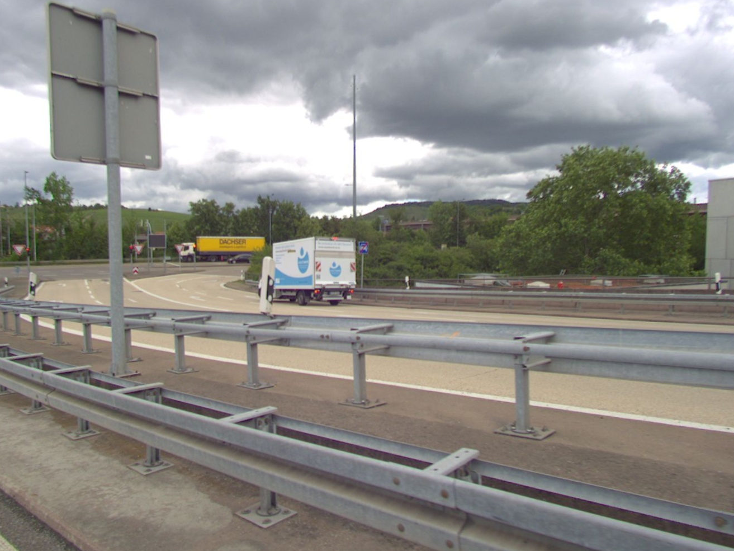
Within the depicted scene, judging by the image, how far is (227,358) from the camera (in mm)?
7889

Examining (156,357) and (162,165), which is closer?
(162,165)

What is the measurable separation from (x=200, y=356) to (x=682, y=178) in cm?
5469

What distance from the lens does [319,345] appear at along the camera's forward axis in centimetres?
515

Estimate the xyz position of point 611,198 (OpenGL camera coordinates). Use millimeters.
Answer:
(21644, 6699, -52332)

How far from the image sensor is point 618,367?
362 cm

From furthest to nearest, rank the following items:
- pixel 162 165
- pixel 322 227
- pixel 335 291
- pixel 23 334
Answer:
pixel 322 227
pixel 335 291
pixel 23 334
pixel 162 165

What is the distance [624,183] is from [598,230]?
4.72 meters

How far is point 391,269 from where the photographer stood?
2805 inches

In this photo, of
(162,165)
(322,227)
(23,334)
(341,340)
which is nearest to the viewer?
(341,340)

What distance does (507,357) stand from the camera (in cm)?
399

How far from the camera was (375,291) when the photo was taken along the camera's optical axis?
26570 millimetres

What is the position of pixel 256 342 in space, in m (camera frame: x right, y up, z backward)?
(-1.04, -0.61, -5.17)

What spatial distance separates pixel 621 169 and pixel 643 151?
2585 mm

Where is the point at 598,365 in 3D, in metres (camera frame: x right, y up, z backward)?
(1.44, -0.55, -3.67)

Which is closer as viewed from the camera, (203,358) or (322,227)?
(203,358)

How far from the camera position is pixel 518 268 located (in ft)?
187

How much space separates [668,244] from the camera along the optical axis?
180 feet

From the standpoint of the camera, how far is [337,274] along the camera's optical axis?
24084mm

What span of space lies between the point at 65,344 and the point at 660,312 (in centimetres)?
1630

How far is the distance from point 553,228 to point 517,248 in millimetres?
3679

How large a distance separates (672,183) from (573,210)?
8.20 m

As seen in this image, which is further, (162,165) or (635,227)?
(635,227)
